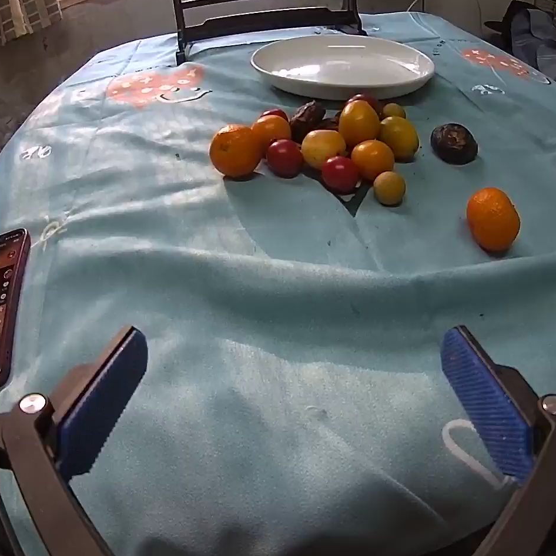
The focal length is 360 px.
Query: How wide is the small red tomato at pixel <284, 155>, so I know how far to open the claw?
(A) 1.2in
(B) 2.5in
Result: A
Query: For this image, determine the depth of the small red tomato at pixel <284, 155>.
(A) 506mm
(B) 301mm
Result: B
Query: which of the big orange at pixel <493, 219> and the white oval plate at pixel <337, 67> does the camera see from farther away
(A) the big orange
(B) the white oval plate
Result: B
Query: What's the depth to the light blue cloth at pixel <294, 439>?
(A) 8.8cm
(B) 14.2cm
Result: B
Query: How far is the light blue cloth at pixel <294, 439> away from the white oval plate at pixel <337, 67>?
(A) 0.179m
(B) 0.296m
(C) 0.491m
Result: C
